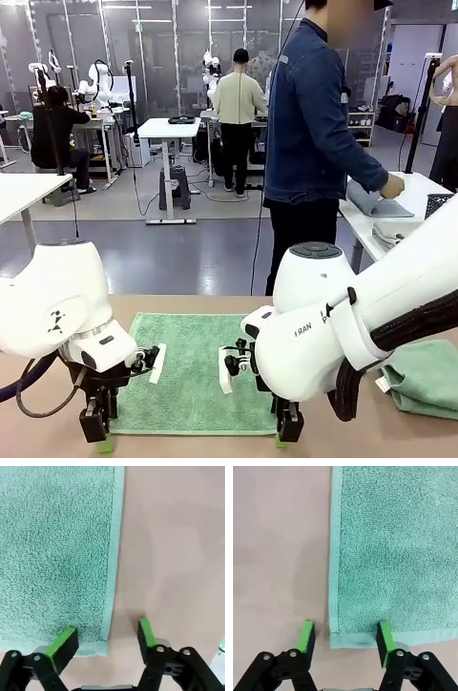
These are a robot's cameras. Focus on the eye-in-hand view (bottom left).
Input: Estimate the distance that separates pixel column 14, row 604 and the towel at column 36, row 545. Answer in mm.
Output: Around 55mm
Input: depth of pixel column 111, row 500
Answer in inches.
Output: Around 4.5in
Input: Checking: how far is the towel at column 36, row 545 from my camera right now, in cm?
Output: Around 11.6cm
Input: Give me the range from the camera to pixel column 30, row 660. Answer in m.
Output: Around 0.089m
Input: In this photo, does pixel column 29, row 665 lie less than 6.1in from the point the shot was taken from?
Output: Yes
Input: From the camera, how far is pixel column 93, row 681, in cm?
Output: Around 16.7cm
